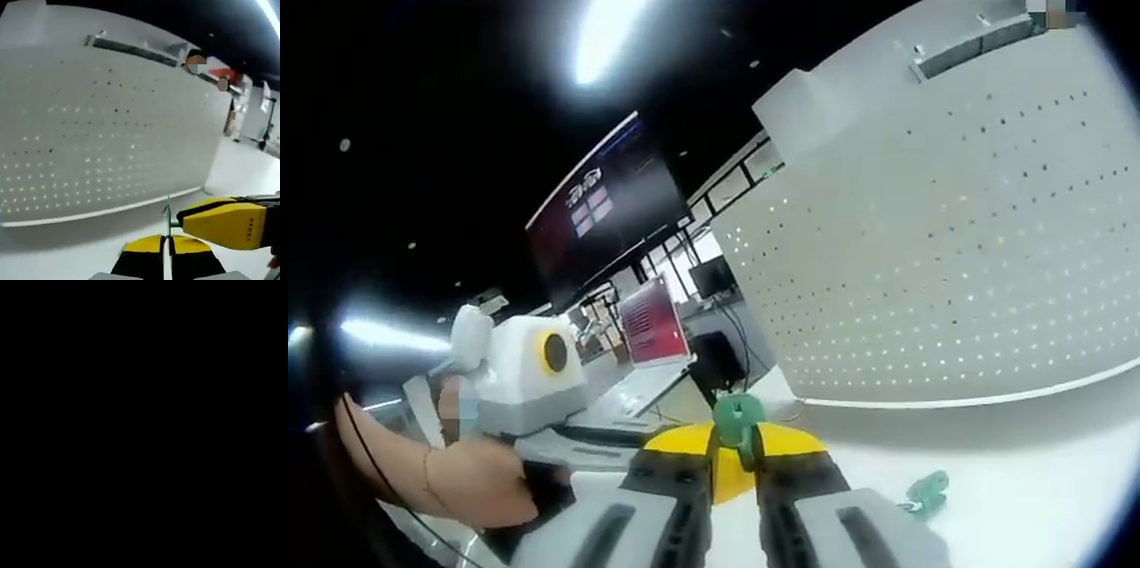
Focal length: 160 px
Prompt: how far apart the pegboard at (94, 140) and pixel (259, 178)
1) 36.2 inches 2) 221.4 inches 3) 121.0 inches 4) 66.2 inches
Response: 1

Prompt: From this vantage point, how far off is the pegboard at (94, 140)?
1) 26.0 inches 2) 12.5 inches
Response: 2

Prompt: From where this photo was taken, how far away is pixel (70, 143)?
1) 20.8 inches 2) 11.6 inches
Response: 2

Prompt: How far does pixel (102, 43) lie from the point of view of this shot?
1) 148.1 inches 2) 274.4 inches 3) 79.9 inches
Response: 3

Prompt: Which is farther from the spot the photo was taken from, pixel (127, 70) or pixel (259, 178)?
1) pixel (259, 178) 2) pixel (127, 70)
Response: 1

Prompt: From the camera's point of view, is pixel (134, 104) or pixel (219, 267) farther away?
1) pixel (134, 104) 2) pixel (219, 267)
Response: 1

